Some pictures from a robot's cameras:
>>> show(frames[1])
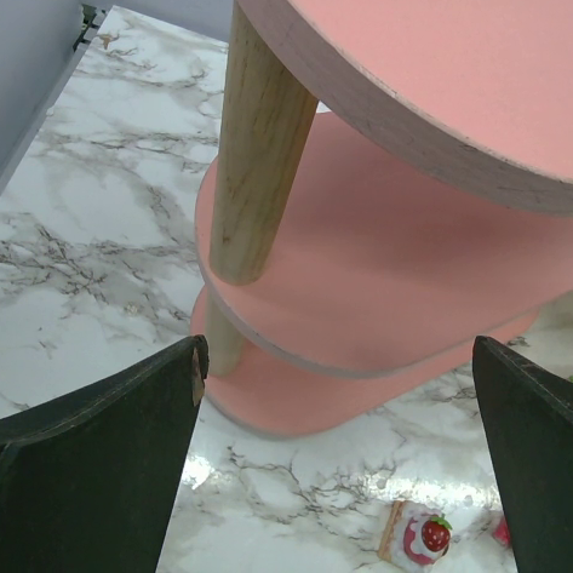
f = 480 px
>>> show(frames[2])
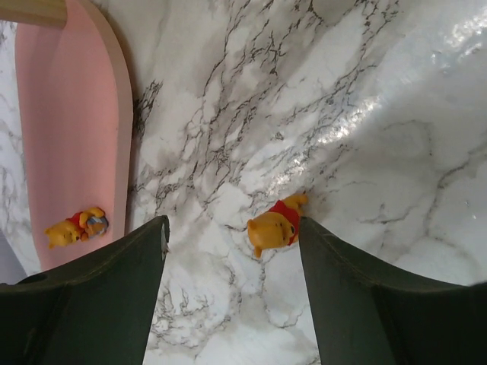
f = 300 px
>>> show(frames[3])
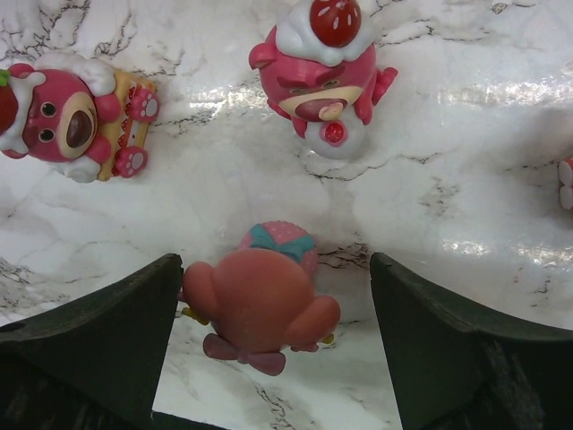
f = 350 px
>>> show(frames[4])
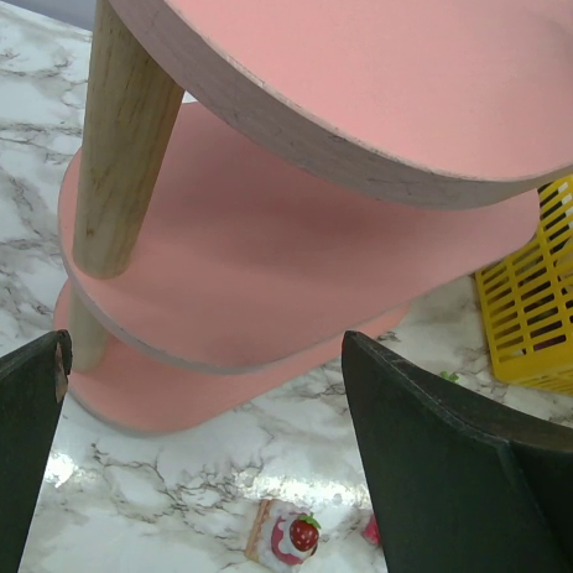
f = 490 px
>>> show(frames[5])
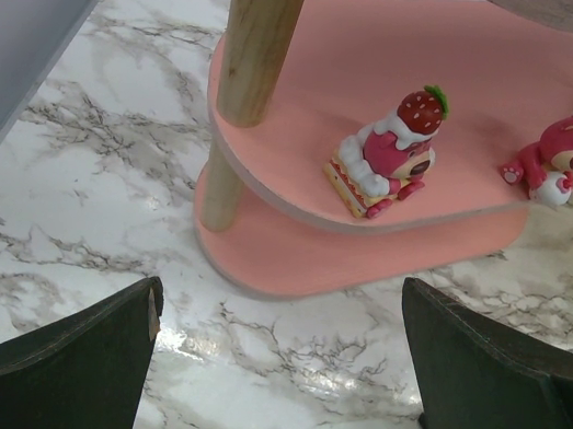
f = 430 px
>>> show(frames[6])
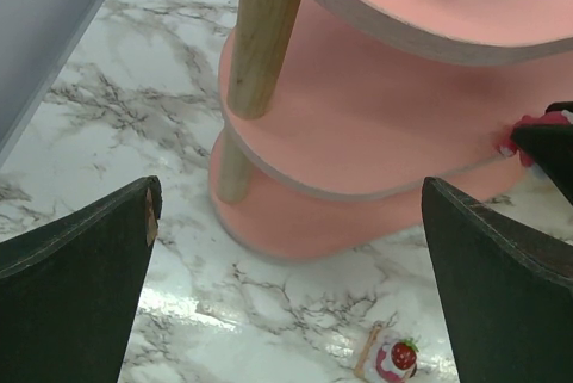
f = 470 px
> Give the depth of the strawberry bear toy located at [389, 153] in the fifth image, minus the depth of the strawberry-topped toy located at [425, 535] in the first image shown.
-13.6 cm
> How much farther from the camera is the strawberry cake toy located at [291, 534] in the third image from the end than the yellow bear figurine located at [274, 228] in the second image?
17.2 cm
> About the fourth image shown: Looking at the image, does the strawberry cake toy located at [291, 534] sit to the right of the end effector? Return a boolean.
true
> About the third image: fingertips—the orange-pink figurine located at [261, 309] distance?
3.3 cm
